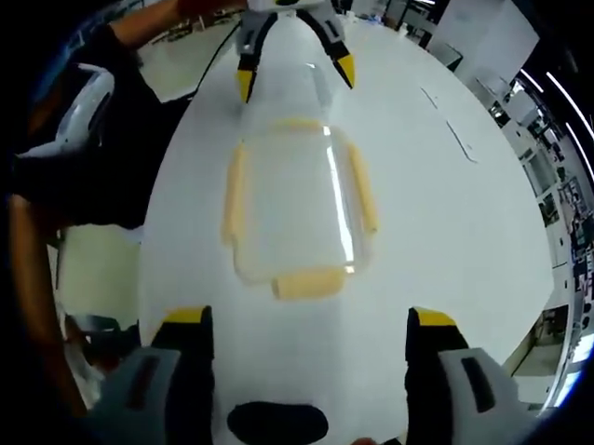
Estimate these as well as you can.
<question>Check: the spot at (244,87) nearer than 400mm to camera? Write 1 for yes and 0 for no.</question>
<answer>1</answer>
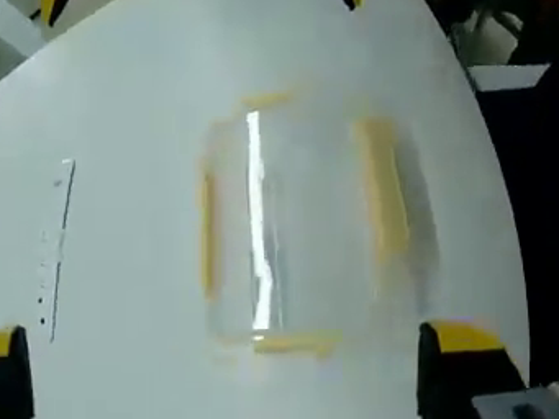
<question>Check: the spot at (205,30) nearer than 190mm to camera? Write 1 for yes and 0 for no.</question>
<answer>0</answer>
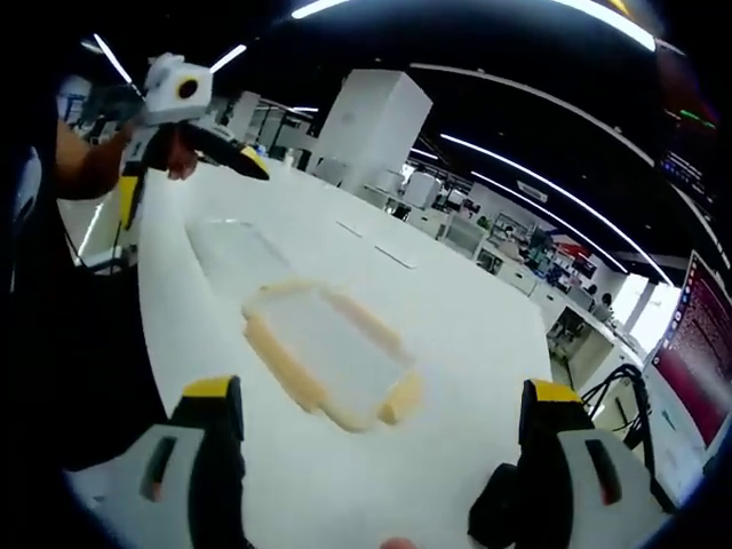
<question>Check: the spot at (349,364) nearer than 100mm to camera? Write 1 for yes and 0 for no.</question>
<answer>0</answer>
